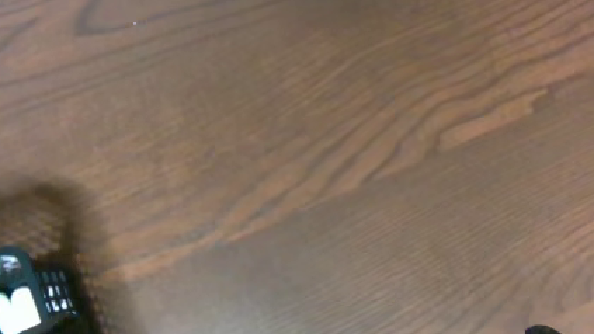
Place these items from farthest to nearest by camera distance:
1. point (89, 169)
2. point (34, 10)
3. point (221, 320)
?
1. point (34, 10)
2. point (89, 169)
3. point (221, 320)

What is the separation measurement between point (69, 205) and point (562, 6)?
52.2 centimetres

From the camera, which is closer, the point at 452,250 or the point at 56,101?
the point at 452,250

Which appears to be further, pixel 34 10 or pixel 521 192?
pixel 34 10

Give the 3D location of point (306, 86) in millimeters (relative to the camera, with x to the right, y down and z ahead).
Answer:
(10, -78, 450)

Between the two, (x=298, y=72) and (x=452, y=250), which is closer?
(x=452, y=250)

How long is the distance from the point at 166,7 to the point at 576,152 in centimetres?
42.6

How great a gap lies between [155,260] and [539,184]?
1.213ft

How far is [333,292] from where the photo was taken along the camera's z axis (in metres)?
0.415

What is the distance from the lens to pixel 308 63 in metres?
0.454

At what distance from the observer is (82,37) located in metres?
0.465

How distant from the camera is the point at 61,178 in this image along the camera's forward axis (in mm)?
441

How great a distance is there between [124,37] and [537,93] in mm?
411

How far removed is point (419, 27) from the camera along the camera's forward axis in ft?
1.501

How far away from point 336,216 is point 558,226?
8.17 inches

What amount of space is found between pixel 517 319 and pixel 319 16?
0.345m

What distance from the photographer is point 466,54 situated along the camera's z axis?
451 mm

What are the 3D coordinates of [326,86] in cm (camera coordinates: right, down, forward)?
(2.9, -7.8, 44.9)

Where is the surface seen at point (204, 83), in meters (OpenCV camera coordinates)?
(-0.091, -0.082, 0.454)

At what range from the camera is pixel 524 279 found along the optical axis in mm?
412

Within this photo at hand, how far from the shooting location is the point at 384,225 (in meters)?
0.424

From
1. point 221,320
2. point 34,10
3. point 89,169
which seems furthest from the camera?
point 34,10

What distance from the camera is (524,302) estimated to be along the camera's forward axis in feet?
1.340
